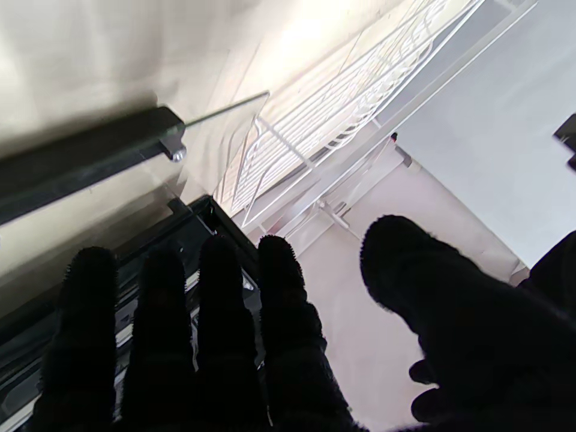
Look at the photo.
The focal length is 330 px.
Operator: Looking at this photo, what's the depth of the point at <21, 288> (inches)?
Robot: 9.0 inches
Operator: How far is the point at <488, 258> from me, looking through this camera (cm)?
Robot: 96.0 centimeters
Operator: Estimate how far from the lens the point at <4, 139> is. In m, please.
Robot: 0.122 meters
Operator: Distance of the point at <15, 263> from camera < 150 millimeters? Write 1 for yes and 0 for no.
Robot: 0
